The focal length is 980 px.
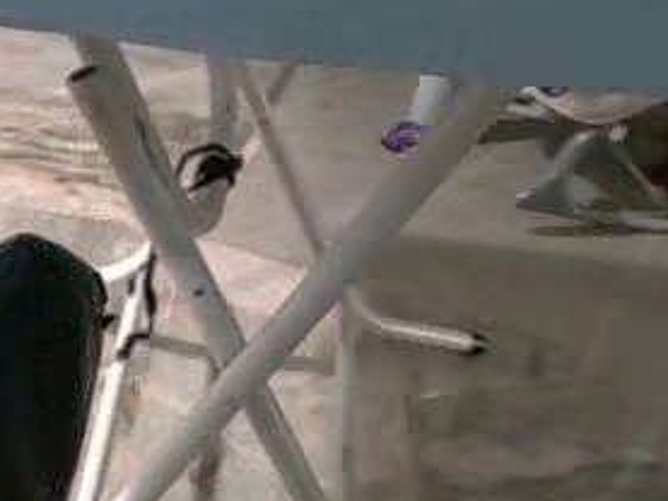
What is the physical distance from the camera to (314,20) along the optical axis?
10.08 inches

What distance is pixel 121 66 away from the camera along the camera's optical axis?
550mm

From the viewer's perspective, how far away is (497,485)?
3.372ft

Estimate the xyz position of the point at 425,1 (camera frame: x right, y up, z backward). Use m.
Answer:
(0.024, 0.064, -0.253)

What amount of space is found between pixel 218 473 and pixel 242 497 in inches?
1.51

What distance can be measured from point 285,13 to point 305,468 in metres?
0.533

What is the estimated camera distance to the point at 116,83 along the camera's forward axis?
549mm

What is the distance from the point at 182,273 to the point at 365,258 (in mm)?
133

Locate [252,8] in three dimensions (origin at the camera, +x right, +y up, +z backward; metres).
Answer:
(-0.021, 0.062, -0.254)

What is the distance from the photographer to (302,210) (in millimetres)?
1073

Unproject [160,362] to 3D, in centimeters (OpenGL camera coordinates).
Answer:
(-19.6, -12.8, -110.6)

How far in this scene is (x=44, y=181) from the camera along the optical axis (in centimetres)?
134.4

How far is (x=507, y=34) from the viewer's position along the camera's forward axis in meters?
0.259

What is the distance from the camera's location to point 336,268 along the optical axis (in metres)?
0.541

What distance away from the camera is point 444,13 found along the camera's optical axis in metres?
0.255
